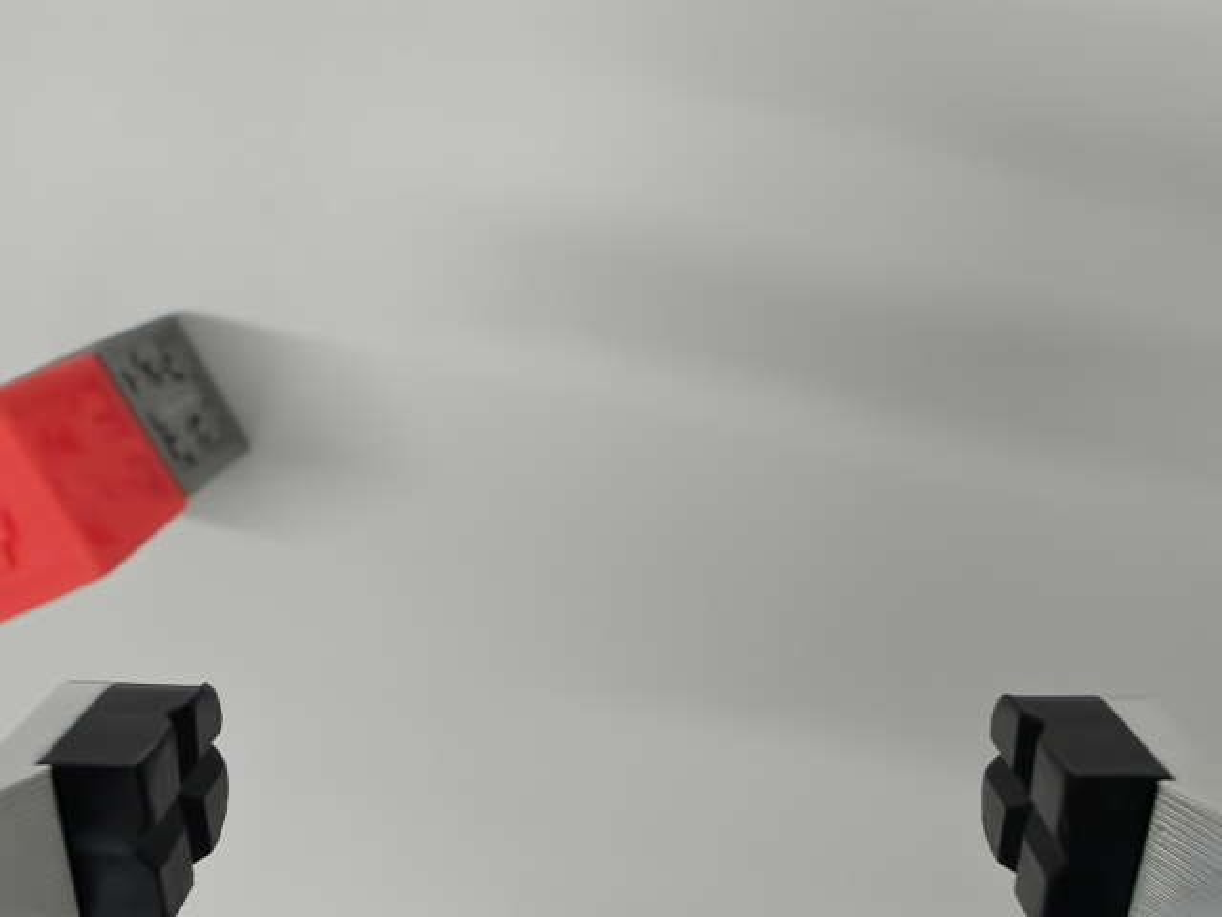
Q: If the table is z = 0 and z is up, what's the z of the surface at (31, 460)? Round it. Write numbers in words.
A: four inches
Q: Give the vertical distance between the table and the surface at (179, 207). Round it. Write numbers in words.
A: zero inches
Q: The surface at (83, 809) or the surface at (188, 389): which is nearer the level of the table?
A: the surface at (188, 389)
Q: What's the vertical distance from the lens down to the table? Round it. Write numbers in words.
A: thirteen inches
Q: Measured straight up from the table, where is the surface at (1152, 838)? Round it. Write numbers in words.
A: ten inches
